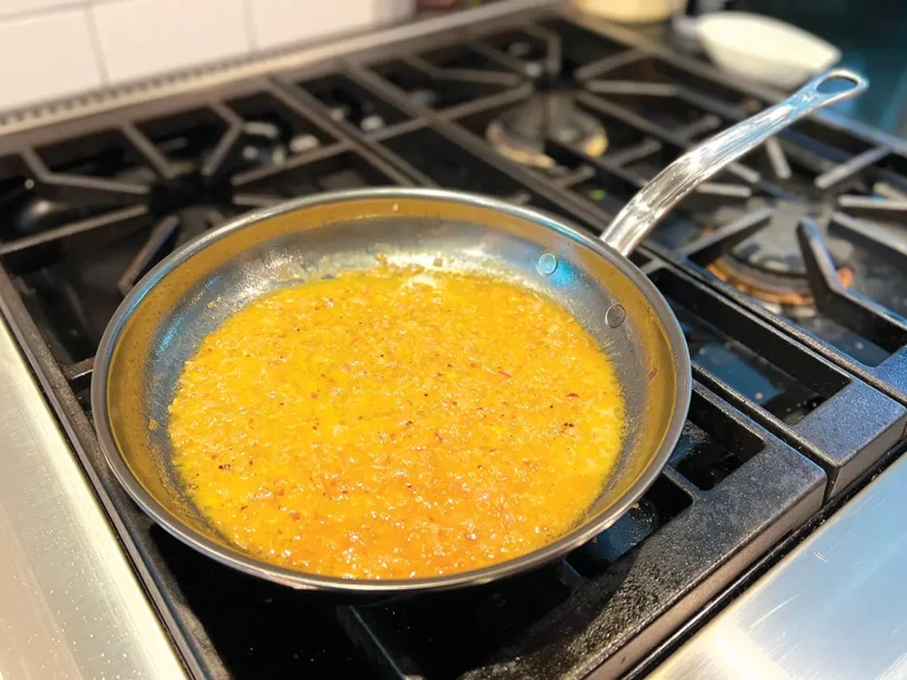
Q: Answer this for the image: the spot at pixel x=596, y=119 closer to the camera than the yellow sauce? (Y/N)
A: N
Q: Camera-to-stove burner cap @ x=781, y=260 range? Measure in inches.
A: 29.2
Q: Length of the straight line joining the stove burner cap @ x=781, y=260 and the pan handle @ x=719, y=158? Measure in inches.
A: 4.1
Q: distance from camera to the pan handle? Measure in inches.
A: 26.4
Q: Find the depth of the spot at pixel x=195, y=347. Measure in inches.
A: 25.1
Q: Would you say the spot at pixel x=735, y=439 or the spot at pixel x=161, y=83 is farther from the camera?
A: spot at pixel x=161, y=83
